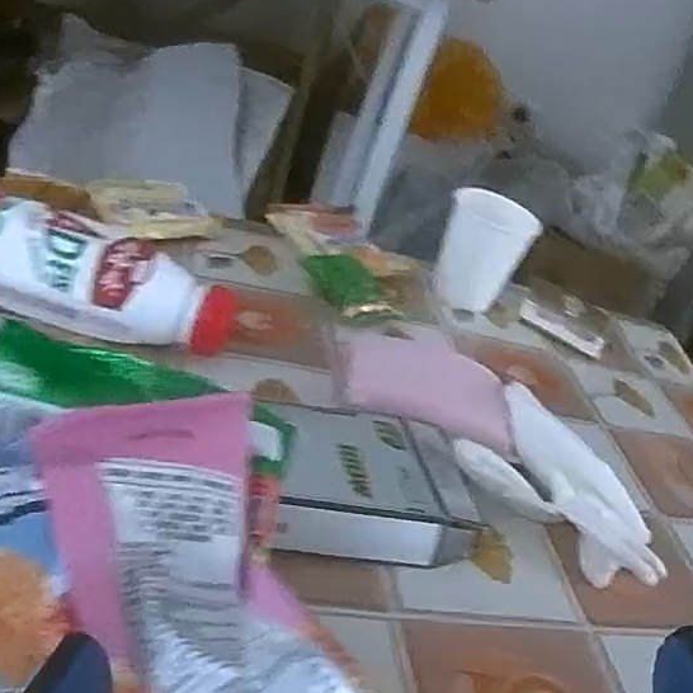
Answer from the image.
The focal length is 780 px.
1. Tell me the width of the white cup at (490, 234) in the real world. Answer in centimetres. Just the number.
6
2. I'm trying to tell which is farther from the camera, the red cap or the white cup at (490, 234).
white cup
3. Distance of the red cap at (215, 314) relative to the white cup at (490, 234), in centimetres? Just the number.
26
